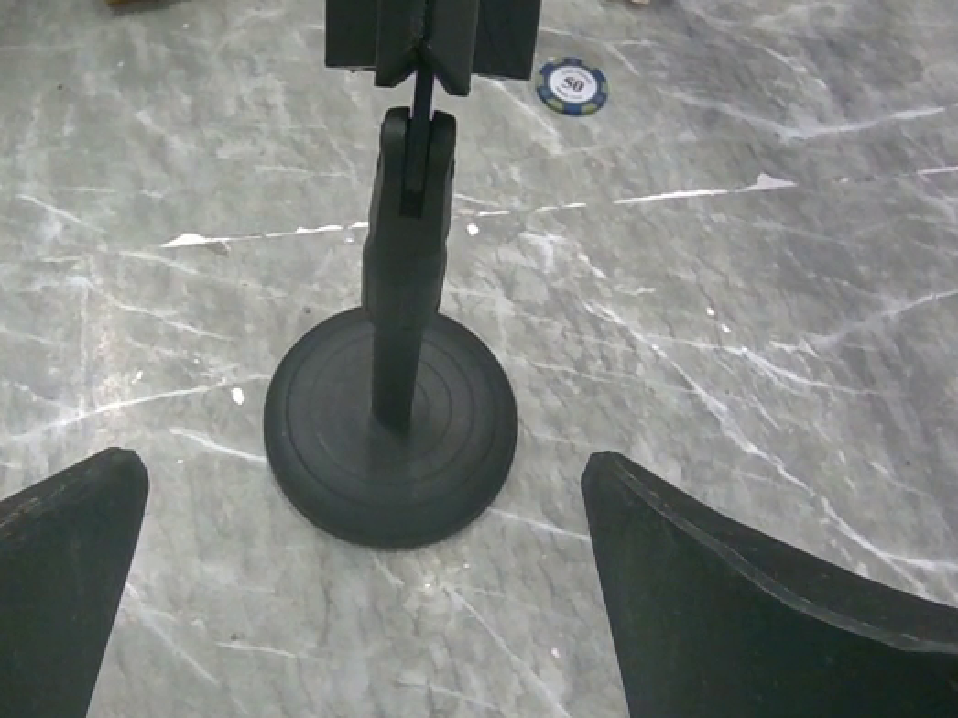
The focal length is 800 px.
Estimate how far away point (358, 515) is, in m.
0.323
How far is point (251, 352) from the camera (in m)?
0.365
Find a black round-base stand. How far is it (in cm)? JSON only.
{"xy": [392, 488], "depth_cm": 32.7}
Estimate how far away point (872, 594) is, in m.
0.080
